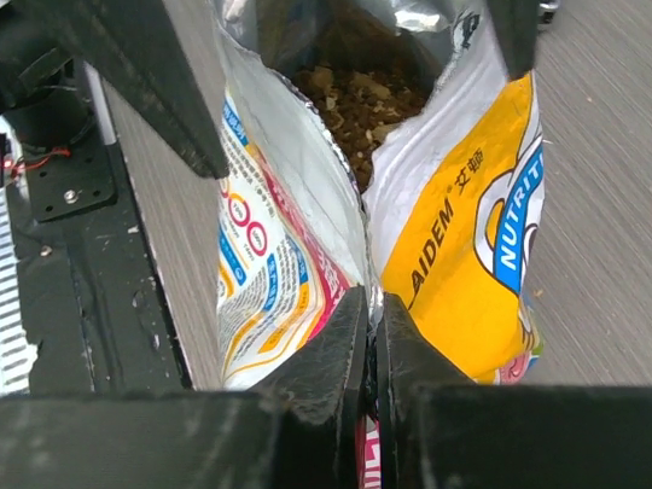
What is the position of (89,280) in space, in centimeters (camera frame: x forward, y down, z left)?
(44.9, 3.0, 19.2)

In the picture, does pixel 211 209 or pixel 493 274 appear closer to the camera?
pixel 493 274

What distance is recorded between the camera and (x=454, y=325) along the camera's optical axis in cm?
17.9

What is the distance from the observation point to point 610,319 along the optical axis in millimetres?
402

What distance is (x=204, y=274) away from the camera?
0.45 m

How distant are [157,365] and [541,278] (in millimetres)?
315

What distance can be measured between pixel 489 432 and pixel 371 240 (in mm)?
112

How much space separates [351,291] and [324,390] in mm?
62

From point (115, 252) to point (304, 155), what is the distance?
35.0cm

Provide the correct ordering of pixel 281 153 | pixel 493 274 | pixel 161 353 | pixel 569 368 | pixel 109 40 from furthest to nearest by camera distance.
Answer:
pixel 161 353 > pixel 569 368 > pixel 493 274 > pixel 281 153 > pixel 109 40

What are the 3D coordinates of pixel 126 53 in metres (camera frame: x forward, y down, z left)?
(0.119, -0.042, 0.043)

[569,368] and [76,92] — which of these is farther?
[76,92]

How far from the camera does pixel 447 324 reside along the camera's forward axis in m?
0.18

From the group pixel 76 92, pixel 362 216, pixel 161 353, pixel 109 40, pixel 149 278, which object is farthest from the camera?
pixel 76 92

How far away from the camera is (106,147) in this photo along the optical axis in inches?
20.36

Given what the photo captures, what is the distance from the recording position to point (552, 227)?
446 mm

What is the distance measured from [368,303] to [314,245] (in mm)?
45

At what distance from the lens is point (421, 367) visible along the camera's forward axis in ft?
0.29

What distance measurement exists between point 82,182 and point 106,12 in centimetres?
41.3

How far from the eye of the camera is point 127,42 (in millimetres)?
119

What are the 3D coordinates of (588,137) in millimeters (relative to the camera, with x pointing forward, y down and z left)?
(492, -107, -261)

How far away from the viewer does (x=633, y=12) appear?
0.58 meters

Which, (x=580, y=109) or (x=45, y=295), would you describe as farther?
(x=580, y=109)
